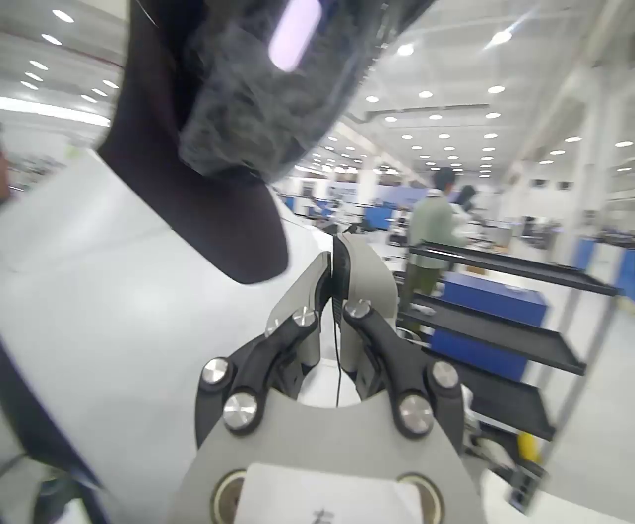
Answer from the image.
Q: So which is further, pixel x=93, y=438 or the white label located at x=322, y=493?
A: pixel x=93, y=438
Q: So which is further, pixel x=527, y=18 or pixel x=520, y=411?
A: pixel x=527, y=18
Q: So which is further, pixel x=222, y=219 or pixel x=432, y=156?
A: pixel x=432, y=156
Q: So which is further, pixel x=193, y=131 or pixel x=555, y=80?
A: pixel x=555, y=80
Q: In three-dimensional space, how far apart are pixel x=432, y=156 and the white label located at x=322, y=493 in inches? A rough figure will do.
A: 284
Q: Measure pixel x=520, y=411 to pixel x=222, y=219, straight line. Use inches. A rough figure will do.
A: 66
